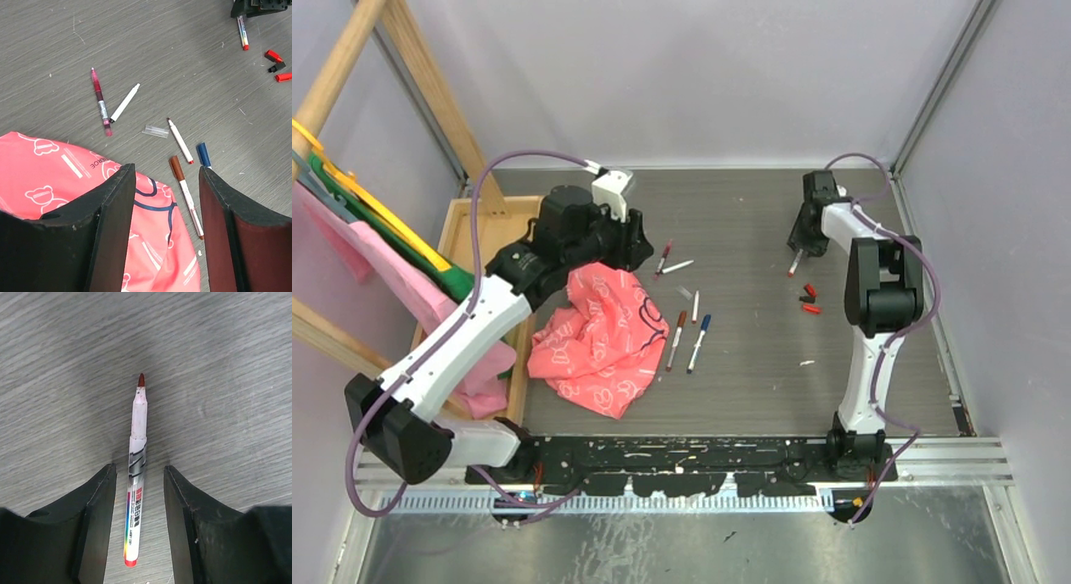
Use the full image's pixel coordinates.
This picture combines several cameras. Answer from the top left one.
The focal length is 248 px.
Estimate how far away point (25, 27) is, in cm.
40.8
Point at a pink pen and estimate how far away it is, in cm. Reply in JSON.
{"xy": [99, 99], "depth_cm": 40.3}
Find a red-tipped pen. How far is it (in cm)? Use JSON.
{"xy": [180, 141], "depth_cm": 41.7}
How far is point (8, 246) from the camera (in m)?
0.038
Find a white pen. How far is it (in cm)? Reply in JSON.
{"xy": [125, 102], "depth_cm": 41.0}
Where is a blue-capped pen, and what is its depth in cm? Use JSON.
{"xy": [203, 154], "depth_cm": 41.9}
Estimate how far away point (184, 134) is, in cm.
42.8
